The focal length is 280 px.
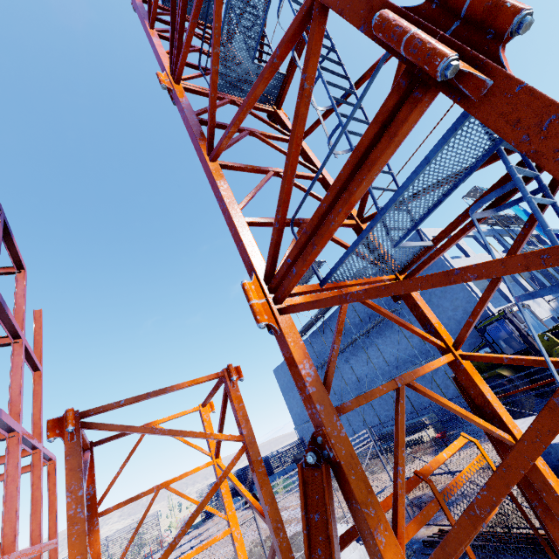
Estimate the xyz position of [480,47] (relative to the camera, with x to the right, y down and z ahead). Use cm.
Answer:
(91, -105, 126)

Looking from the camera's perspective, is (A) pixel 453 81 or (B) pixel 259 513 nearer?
(A) pixel 453 81

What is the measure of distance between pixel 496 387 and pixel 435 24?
16415 mm

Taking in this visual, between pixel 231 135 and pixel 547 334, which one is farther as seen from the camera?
pixel 547 334

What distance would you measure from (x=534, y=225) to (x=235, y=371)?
478 cm

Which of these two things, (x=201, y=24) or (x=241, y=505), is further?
(x=241, y=505)

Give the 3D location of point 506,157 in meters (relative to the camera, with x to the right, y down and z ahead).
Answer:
(1.97, -1.06, 2.43)

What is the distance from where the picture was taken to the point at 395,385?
2998 millimetres

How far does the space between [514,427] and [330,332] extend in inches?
1026

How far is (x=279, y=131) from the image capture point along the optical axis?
6043 millimetres

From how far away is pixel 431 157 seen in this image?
2211 millimetres

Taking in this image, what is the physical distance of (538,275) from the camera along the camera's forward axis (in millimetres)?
23969

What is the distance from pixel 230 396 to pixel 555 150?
5020mm

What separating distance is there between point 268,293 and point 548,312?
25982 mm

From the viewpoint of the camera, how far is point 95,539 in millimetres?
4820

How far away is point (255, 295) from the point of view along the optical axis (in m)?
3.00

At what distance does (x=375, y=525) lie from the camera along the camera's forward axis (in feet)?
6.79

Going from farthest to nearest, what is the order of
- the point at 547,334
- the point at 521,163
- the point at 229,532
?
the point at 547,334
the point at 229,532
the point at 521,163

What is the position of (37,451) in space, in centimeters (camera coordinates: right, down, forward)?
(-1179, 838, 1365)

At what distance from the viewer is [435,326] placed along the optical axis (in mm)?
3855

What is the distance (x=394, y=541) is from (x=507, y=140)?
8.74 ft

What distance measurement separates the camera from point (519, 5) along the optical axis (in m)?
1.14

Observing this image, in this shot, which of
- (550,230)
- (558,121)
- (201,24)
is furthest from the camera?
(201,24)
